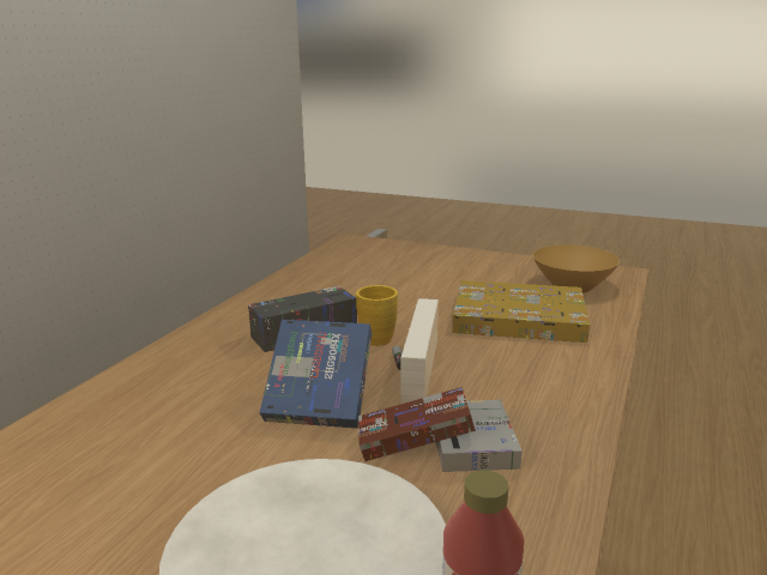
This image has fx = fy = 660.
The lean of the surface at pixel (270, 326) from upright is 0 degrees.
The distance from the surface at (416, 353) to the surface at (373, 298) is 22 cm.
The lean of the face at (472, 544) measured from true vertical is 28 degrees.
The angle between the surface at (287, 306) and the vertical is 89 degrees.
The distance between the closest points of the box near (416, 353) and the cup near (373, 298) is 3 cm.
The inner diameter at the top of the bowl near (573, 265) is 15 cm.
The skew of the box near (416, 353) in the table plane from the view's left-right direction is 81 degrees.
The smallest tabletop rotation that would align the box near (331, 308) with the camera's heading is 60 degrees.
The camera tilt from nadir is 69 degrees.
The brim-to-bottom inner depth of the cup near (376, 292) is 7 cm.
